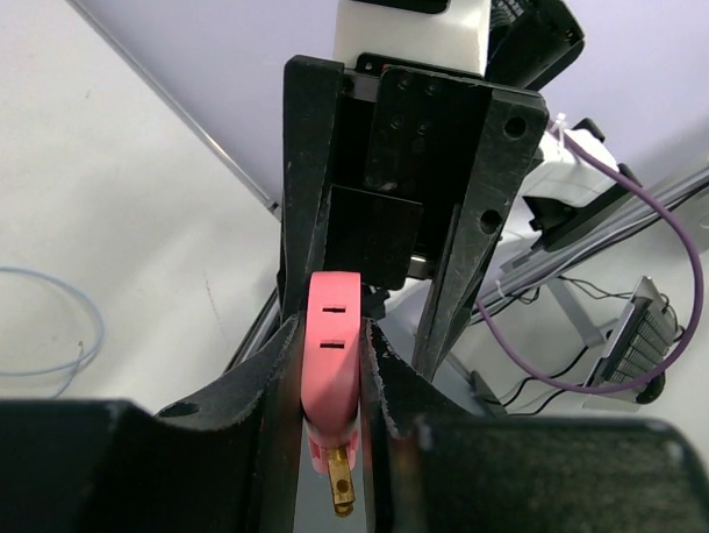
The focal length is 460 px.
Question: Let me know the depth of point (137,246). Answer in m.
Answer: I'd estimate 0.485 m.

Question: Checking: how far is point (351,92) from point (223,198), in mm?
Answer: Looks like 517 mm.

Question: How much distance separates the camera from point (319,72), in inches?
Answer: Maybe 6.1 in.

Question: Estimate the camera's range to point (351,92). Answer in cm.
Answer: That's 17.2 cm.

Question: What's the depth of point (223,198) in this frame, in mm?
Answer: Point (223,198) sits about 653 mm away.

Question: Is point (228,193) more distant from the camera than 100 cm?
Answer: No

